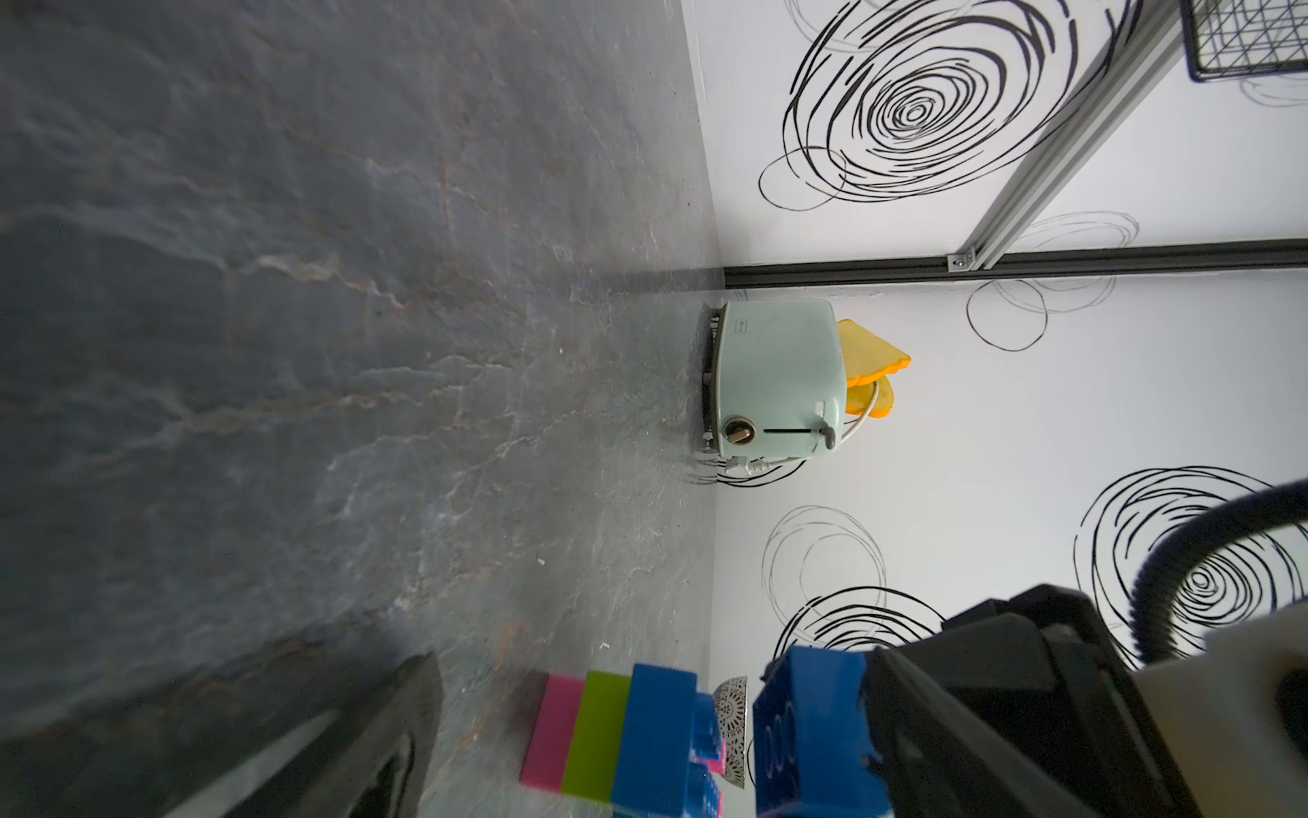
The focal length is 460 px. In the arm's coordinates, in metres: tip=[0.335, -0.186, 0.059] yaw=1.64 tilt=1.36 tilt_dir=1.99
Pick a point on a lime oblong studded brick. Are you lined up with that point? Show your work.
Lime oblong studded brick: pixel (601, 714)
Where the gripper would land if lowered straight down: (429, 638)
Error right in the picture ≈ 0.041 m
Error up in the picture ≈ -0.045 m
Picture right, in the arm's axes = (cos(yaw), sin(yaw)) = (cos(1.64), sin(1.64)) = (-0.069, 0.998)
Picture up, in the arm's axes = (-sin(yaw), cos(yaw)) = (-0.998, -0.069)
Move = error right × picture right + error up × picture up = 0.041 × (-0.069, 0.998) + (-0.045) × (-0.998, -0.069) = (0.042, 0.044) m
New position = tip + move = (0.335, -0.186) + (0.042, 0.044) = (0.377, -0.142) m
Length of the move = √(0.042² + 0.044²) = 0.061 m
Lined up (within 0.02 m)? 0.061 ≥ 0.02, so no
